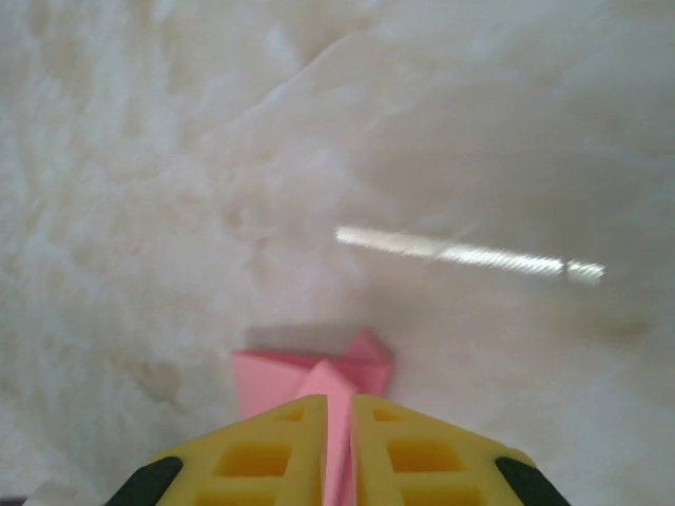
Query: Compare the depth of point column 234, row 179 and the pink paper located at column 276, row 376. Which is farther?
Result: Point column 234, row 179.
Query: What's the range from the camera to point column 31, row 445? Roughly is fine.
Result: 336mm.
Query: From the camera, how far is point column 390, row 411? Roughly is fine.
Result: 80mm.
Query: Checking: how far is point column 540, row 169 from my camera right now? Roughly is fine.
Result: 119mm.
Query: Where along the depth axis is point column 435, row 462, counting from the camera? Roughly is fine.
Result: 71mm.
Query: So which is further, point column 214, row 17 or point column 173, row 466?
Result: Point column 214, row 17.
